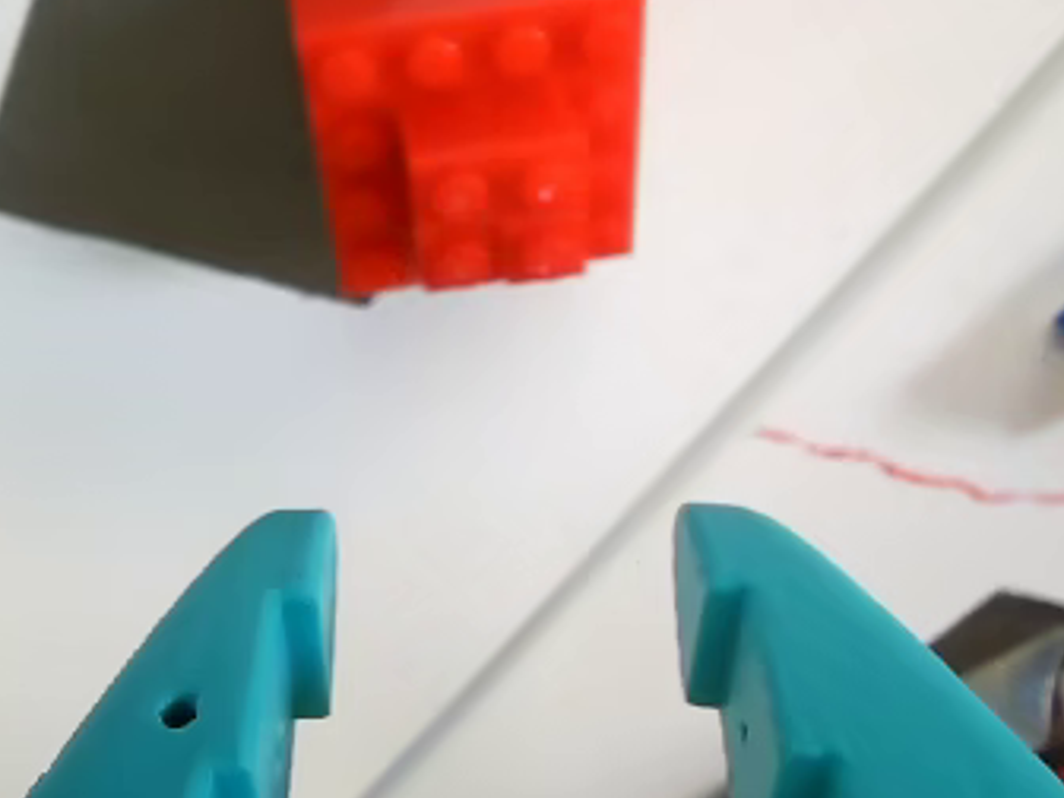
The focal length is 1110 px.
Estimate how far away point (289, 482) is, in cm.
14.8
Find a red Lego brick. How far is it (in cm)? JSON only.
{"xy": [467, 45], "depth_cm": 9.2}
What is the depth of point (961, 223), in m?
0.142
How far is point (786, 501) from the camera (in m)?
0.171
